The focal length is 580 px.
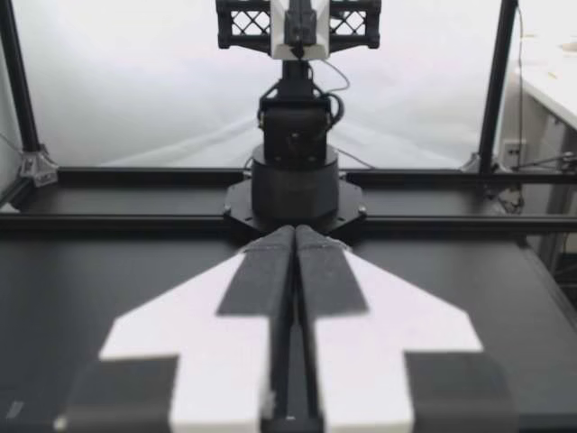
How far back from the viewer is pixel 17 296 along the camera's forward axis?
0.657m

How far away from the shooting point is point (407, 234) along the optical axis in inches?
30.73

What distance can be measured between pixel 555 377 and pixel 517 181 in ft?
1.491

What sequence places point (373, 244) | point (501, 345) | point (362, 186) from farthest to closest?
point (362, 186)
point (373, 244)
point (501, 345)

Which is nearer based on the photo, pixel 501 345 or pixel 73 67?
pixel 501 345

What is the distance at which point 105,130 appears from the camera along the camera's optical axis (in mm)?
1011

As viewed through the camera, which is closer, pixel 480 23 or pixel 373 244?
pixel 373 244

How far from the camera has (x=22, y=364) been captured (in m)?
0.556

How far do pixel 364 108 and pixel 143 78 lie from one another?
398mm

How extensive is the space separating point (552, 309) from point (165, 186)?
59.1 centimetres

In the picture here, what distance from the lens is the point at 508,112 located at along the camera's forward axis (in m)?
1.080

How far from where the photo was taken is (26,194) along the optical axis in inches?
34.96

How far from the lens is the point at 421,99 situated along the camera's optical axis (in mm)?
1027

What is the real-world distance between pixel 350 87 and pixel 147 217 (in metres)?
0.463

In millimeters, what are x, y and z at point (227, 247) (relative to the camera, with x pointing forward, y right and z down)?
(749, -103, 44)

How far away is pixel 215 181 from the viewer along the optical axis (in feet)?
3.061

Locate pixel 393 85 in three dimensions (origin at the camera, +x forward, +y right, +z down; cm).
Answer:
(103.1, 15.6, -23.0)

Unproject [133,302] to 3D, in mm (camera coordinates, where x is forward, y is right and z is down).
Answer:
(645, -194, 100)

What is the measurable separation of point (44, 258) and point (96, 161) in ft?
1.103

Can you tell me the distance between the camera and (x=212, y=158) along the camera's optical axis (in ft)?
3.566

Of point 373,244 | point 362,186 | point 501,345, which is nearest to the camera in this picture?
point 501,345

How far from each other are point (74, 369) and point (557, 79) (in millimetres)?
1138

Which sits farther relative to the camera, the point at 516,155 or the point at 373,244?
the point at 516,155
